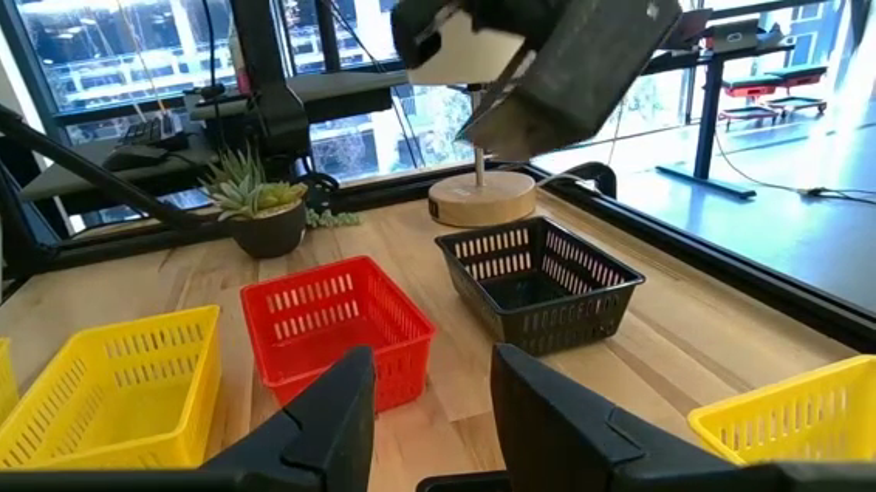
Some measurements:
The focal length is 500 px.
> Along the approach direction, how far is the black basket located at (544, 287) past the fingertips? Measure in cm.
34.3
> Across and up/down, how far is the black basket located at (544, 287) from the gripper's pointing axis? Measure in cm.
right 13.6 and down 11.5
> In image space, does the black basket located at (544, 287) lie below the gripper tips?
no
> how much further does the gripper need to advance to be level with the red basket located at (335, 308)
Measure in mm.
315
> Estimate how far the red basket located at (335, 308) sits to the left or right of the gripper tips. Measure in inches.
left 2.3
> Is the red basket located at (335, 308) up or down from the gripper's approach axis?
down
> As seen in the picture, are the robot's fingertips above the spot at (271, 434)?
yes
